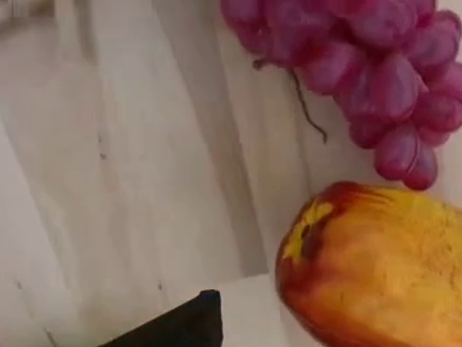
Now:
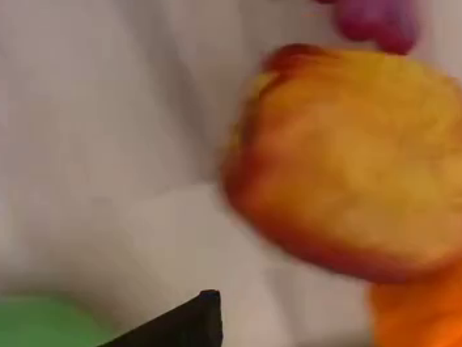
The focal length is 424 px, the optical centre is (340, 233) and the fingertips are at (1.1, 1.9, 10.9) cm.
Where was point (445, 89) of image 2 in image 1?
[459, 221]
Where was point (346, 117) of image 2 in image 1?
[388, 242]
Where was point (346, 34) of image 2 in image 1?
[381, 174]
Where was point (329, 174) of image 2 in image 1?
[373, 285]
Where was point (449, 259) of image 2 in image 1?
out of view
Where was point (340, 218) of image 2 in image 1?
[378, 318]
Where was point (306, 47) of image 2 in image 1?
[356, 186]
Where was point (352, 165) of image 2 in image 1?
[391, 278]
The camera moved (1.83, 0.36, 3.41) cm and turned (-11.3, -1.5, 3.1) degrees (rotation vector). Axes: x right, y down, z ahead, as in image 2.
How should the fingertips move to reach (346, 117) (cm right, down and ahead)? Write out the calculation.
Match in image 1: (388, 242)
Lens distortion: small
Without the rotation = (388, 242) rotated by (11.3, 1.5, -3.1) degrees = (398, 155)
Disparity in x = 398 - 346 = 52 px
Pixels from centre = 398 - 340 = 58 px
Depth = (focal length * move right - pixels from centre * move ahead) / disparity = (424 * 1.83 - 58 * 3.41) / 52 = (775.92 - 197.78) / 52 = 578.14 / 52 = 11.1 cm
Right of the camera = (x - centre x) * depth / focal length = (346 - 340) * 11.1 / 424 = 0.2 cm
Down from the camera = (y - centre y) * depth / focal length = (117 - 233) * 11.1 / 424 = -3.0 cm
From the fingertips = (right, down, depth) - fingertips = (0.2, -3.0, 11.1) - (1.1, 1.9, 10.9) = (-0.9, -4.9, 0.2) cm
Between the fingers? no
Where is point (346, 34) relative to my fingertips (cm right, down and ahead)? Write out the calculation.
Match in image 1: (381, 174)
Lens distortion: small
Without the rotation = (381, 174) rotated by (11.3, 1.5, -3.1) degrees = (389, 82)
Disparity in y = 82 - 34 = 48 px
Pixels from centre = 82 - 233 = -151 px
Depth = (focal length * move down - pixels from centre * move ahead) / disparity = (424 * 0.36 - (-151) * 3.41) / 48 = (152.64 - (-514.91)) / 48 = 667.55 / 48 = 13.9 cm
Right of the camera = (x - centre x) * depth / focal length = (346 - 340) * 13.9 / 424 = 0.2 cm
Down from the camera = (y - centre y) * depth / focal length = (34 - 233) * 13.9 / 424 = -6.5 cm
From the fingertips = (right, down, depth) - fingertips = (0.2, -6.5, 13.9) - (1.1, 1.9, 10.9) = (-0.9, -8.4, 3.0) cm
Between the fingers? no
